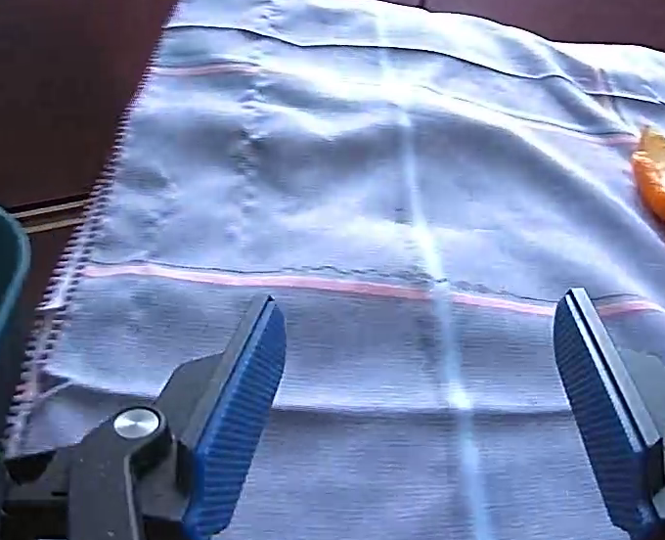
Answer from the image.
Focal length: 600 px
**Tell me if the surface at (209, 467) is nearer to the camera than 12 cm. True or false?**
True

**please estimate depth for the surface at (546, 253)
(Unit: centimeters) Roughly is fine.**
Approximately 25 cm

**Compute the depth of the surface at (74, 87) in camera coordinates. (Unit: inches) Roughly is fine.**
Approximately 22 in

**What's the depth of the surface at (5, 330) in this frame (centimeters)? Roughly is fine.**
Approximately 24 cm

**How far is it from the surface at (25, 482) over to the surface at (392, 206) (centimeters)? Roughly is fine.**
Approximately 20 cm

